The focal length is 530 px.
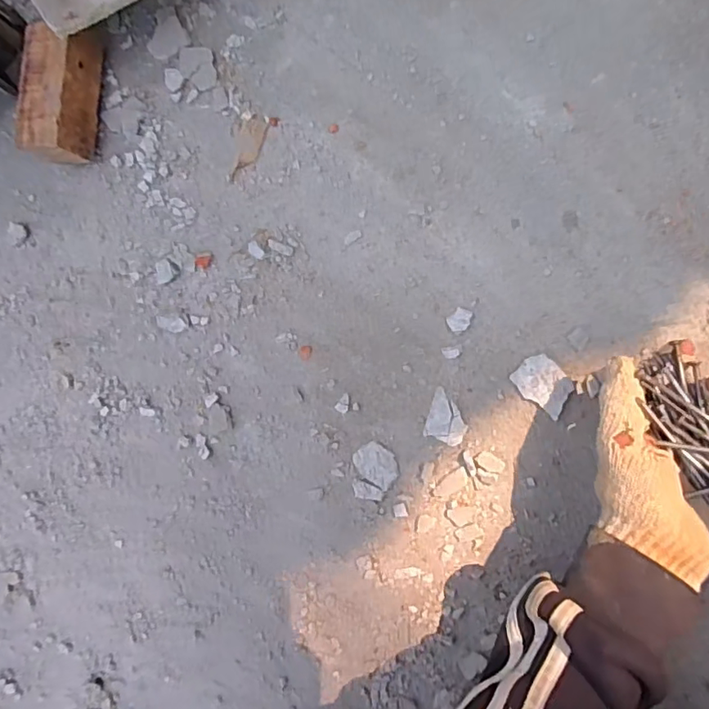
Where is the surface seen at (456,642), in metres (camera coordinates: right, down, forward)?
(0.083, 0.234, 0.428)

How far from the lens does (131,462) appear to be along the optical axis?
49.1 cm

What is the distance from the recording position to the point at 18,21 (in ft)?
1.503

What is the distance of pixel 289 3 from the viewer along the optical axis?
44.1 centimetres

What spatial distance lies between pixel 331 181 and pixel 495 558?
33.6 centimetres

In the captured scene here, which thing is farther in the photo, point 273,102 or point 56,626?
point 56,626

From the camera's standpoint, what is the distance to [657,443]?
0.324m

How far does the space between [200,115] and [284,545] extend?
379 mm

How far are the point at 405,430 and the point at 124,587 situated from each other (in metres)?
0.300

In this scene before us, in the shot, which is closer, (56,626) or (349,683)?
(349,683)

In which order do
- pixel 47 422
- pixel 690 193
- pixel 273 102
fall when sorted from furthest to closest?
1. pixel 47 422
2. pixel 273 102
3. pixel 690 193

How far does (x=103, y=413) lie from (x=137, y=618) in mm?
190

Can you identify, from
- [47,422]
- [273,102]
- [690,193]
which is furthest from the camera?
[47,422]

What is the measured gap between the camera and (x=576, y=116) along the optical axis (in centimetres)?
39.2

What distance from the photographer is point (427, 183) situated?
1.391ft

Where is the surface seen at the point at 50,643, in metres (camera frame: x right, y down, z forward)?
(-0.287, 0.273, 0.510)

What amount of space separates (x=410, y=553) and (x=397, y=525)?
2.5 centimetres

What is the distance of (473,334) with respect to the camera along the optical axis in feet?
1.381

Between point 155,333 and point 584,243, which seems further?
point 155,333

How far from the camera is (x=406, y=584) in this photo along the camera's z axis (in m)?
0.438

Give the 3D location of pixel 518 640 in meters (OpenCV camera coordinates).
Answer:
(0.105, 0.184, 0.336)

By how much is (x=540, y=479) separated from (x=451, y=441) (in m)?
0.075

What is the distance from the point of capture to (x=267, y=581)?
466mm
